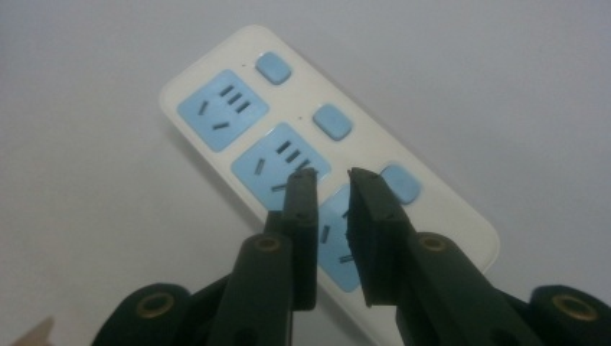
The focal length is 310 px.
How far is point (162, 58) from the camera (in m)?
0.197
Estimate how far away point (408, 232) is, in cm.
7.4
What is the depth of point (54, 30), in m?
0.205
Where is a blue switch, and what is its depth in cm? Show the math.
Position in the image: (332, 121)
Edge pixels: (319, 108), (346, 136)
Span in the image = sqrt((346 - 319)^2 + (136 - 108)^2) = 39 px
Real span: about 1.9 cm
Distance from the camera = focal length * real span / span in the image = 310 * 1.9 / 39 = 15.1 cm
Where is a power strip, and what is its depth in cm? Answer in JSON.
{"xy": [288, 144], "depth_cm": 14.6}
